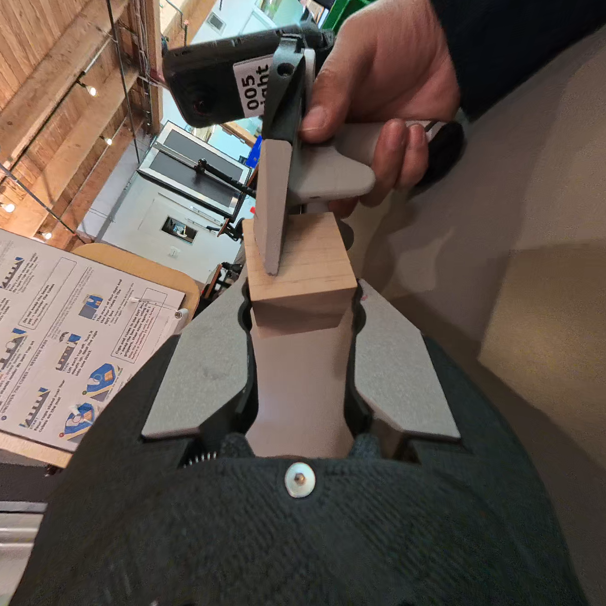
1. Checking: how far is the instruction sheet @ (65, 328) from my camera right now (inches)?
Somewhere near 16.5in.
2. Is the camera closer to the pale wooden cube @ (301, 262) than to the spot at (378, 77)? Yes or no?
yes
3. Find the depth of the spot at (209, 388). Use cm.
I'd estimate 7.2cm.
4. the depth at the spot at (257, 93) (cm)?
Approximately 19.0cm.
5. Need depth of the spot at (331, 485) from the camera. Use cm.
4.9cm from the camera.
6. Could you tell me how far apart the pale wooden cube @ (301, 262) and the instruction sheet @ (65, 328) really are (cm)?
I'd say 49.3cm.
